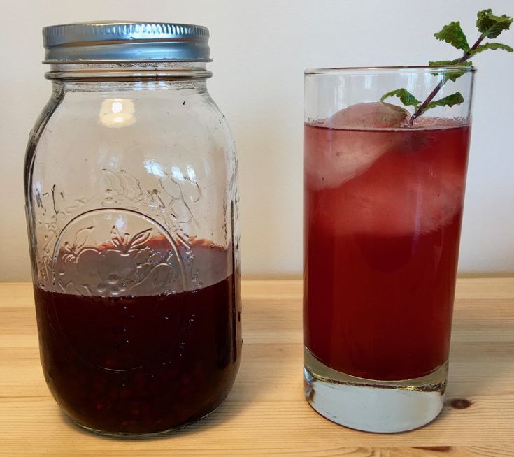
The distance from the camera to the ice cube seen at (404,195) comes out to 15.1 inches.
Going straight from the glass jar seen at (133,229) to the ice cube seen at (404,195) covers 4.7 inches.
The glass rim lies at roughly 14.8 inches from the camera.
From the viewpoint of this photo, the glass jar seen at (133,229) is 16.0 inches away.
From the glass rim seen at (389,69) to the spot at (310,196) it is 2.7 inches.
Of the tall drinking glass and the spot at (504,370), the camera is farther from the spot at (504,370).
